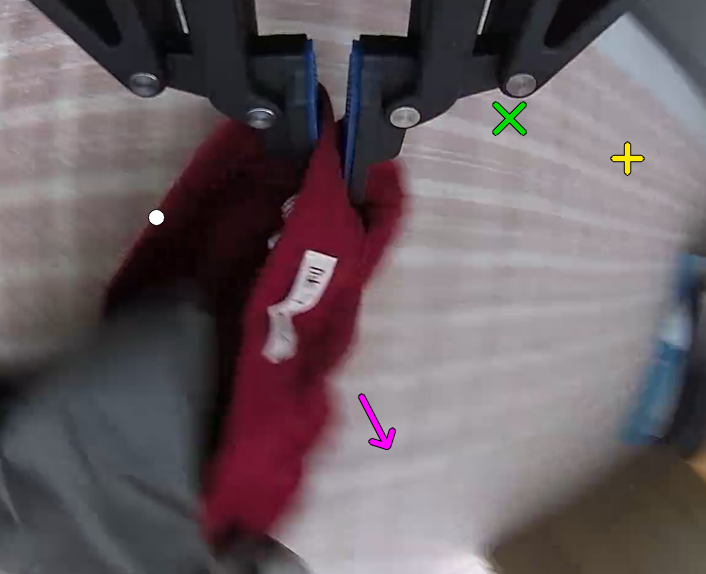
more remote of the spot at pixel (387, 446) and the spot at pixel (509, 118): the spot at pixel (387, 446)
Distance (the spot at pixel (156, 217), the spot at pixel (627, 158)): 399mm
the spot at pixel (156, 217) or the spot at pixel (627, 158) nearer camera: the spot at pixel (156, 217)
